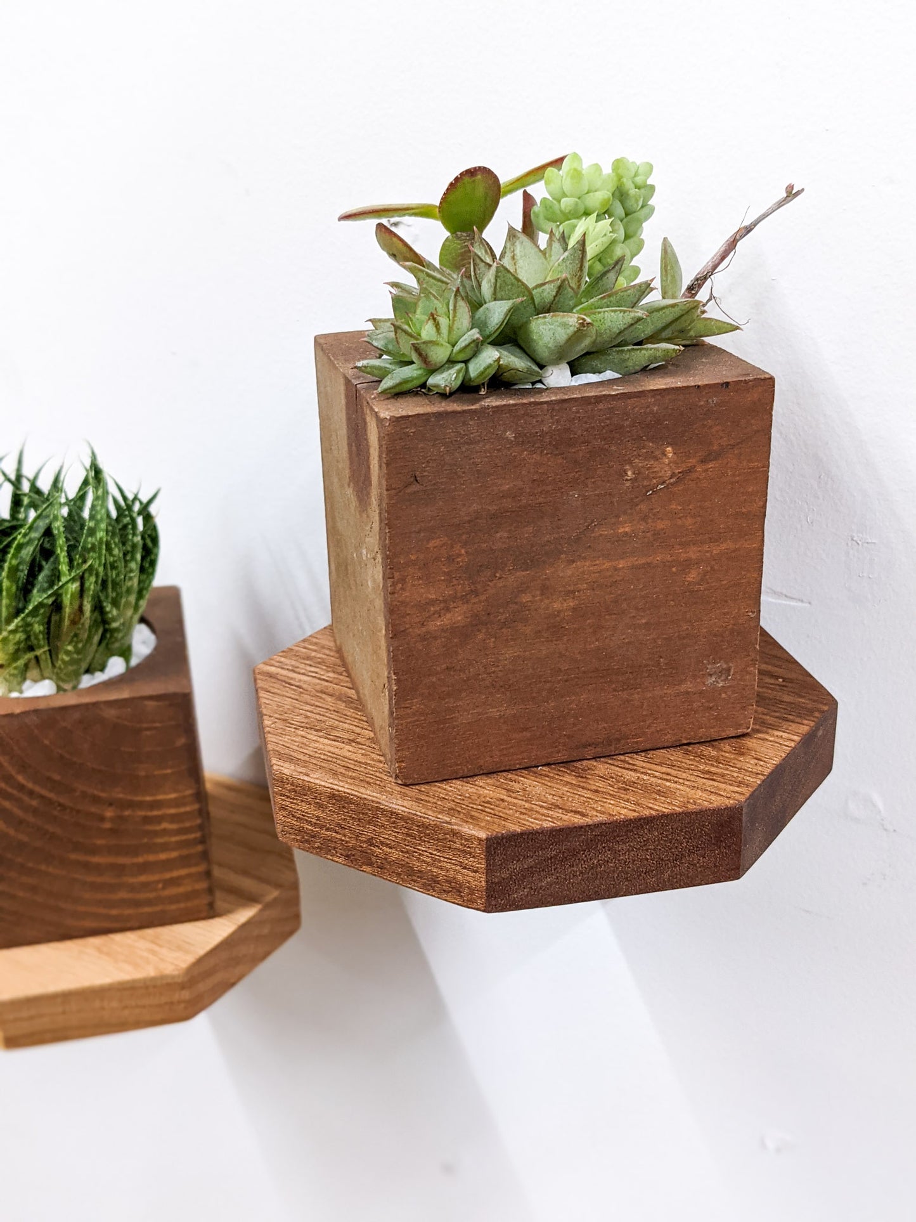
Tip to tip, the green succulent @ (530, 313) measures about 8.1cm.
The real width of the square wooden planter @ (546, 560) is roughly 8.6cm.
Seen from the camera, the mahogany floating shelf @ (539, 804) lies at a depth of 38.0cm.
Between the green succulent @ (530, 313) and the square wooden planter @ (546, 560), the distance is 5.6cm.
